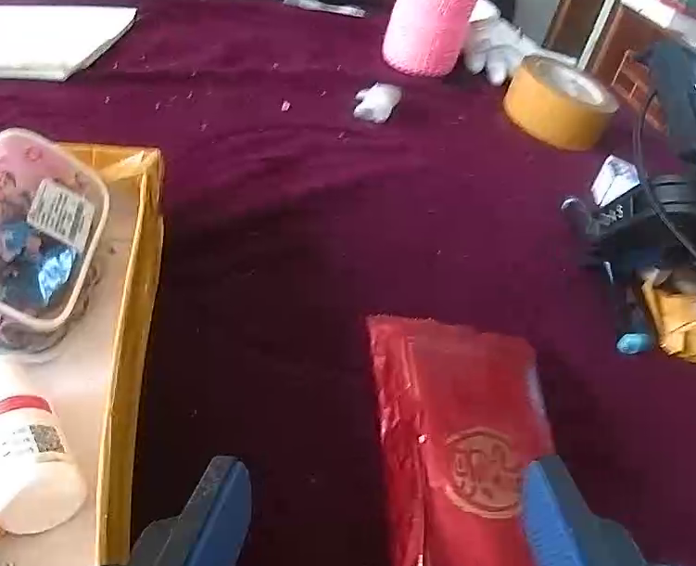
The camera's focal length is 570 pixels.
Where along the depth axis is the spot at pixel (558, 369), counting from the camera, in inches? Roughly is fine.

11 inches

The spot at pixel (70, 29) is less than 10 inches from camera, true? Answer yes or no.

no

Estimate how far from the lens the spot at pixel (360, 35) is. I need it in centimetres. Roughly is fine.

60 centimetres

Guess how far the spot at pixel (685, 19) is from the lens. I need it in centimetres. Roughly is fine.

111 centimetres

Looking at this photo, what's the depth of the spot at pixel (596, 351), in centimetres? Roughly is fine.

30 centimetres

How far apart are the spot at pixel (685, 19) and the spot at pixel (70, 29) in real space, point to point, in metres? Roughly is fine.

1.32 metres

